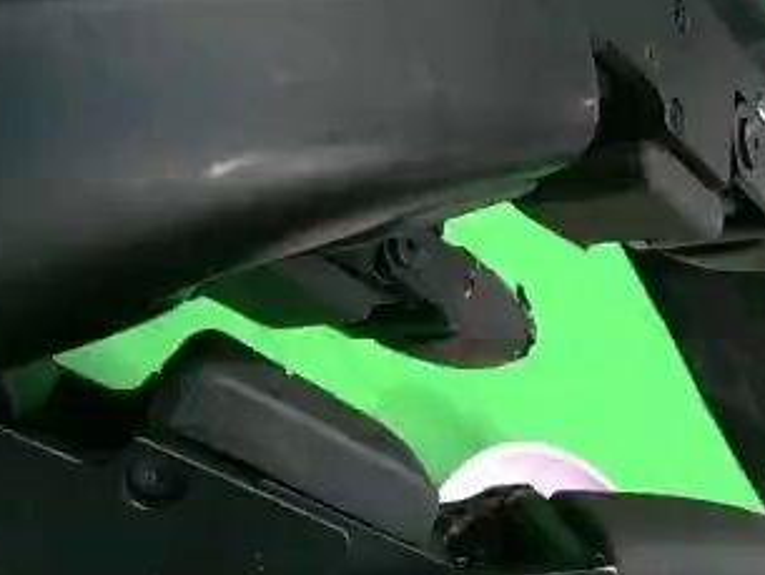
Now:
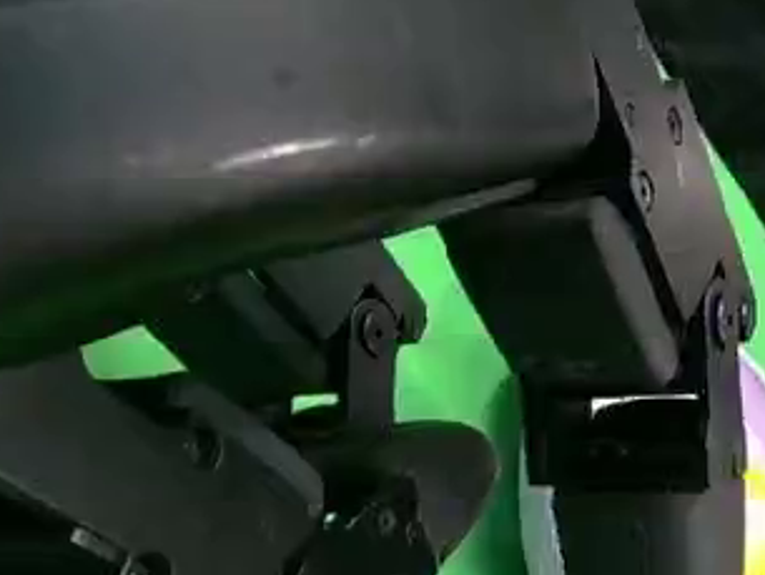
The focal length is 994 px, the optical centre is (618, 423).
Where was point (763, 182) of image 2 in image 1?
[700, 305]
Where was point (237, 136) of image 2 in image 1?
on the gripper
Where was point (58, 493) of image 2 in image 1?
on the gripper
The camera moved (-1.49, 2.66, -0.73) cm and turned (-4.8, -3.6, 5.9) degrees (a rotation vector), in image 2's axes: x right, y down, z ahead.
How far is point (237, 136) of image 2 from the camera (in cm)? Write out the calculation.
In image 1: it moves with the camera, so can't triangulate
Depth by eye ~ 6.1 cm
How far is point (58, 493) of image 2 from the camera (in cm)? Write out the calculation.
In image 1: it moves with the camera, so can't triangulate
Depth by eye ~ 7.5 cm
